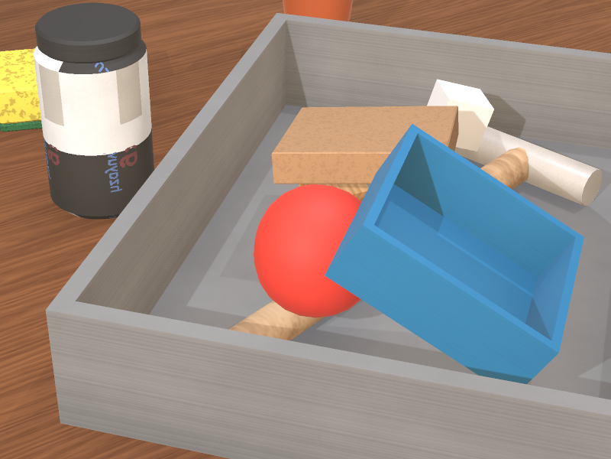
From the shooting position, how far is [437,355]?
2.235 feet

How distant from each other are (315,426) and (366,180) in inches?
7.20

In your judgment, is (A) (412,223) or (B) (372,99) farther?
(B) (372,99)

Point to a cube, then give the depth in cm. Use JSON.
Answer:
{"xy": [468, 111], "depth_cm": 81.6}

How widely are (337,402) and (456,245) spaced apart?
5.25 inches

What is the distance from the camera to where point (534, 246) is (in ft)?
2.181

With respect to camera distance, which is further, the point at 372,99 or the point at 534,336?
the point at 372,99

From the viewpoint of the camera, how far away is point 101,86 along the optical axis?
0.746 meters

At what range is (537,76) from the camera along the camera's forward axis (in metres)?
0.875

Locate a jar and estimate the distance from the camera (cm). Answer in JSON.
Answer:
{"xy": [94, 107], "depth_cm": 75.2}

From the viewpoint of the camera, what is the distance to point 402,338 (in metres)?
0.694

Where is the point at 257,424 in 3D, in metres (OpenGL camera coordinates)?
(-0.024, -0.098, -0.595)

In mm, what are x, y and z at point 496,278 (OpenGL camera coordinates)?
(105, -27, -657)

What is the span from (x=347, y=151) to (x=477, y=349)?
0.171 metres

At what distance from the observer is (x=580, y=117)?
883mm

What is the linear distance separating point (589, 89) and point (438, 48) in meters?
0.115

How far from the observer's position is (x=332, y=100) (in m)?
0.932

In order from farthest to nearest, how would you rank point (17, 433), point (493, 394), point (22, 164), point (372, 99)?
point (372, 99) > point (22, 164) > point (17, 433) > point (493, 394)

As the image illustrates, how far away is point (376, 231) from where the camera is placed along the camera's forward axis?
57.3 centimetres
